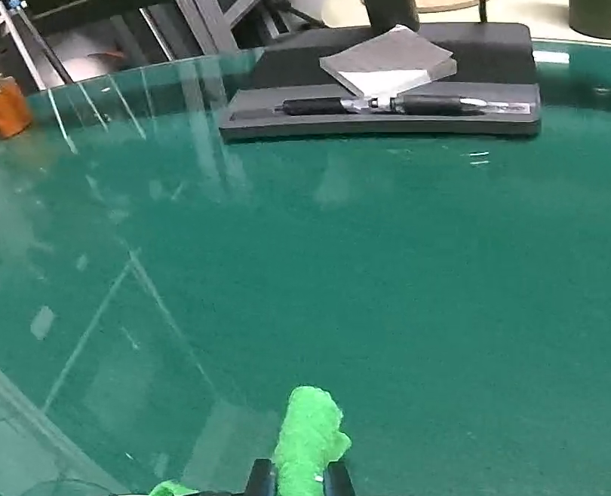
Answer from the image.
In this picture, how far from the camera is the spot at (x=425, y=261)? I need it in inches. Somewhere near 9.9 in.
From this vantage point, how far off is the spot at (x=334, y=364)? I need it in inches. The camera is 8.7 in from the spot at (x=334, y=364).
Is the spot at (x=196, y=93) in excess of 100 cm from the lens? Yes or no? no
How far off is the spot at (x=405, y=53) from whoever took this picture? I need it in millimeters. 362 mm.
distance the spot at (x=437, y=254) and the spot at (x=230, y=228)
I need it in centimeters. 11.1 cm or so.
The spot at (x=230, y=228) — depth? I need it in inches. About 11.8 in from the camera.
